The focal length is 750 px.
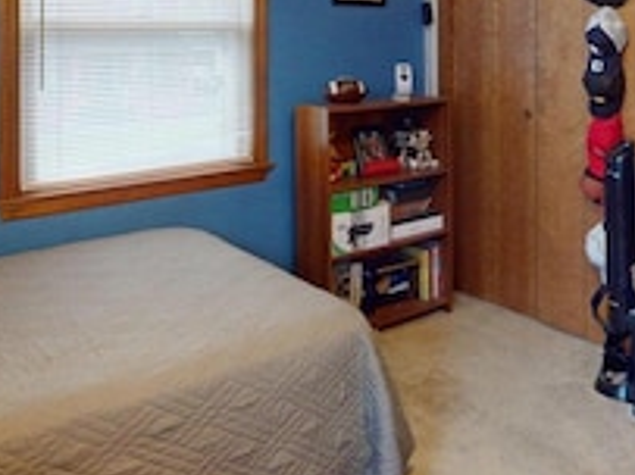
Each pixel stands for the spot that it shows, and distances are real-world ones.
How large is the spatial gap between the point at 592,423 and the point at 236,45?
7.29 feet

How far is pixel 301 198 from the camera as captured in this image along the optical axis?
3.68m

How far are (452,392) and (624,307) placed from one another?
0.76m

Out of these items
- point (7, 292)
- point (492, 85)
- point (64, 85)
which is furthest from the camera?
point (492, 85)

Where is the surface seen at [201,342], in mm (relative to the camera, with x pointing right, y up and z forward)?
(-272, -256, 2154)

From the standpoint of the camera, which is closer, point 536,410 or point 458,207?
point 536,410

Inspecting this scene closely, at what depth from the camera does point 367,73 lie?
3867mm

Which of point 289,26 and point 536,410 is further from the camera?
point 289,26

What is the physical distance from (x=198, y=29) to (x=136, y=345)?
67.2 inches

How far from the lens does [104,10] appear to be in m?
3.16

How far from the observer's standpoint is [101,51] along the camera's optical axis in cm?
320

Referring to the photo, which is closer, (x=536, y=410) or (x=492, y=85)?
(x=536, y=410)

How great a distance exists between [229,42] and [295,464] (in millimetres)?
2014

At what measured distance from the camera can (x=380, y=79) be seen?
3.93 m

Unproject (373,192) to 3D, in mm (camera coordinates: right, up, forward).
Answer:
(301, 234, 3642)

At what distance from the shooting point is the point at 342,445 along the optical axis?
2243mm

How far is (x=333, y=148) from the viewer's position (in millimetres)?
3551

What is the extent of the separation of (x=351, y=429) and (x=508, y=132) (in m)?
2.00

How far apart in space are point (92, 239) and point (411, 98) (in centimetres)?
157

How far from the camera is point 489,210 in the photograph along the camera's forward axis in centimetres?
390

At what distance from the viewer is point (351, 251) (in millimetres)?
3603

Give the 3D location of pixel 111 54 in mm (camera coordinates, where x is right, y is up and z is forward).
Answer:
(-802, 771, 3219)

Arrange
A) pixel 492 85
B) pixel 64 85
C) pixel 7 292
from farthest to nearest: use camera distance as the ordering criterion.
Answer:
pixel 492 85, pixel 64 85, pixel 7 292
